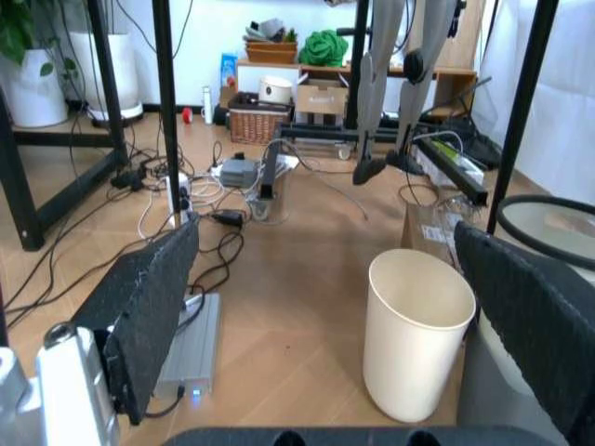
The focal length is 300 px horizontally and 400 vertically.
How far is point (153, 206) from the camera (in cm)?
143.7
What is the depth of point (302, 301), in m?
1.009
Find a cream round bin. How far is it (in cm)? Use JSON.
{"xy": [420, 301], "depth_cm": 76.7}
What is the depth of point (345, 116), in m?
2.039
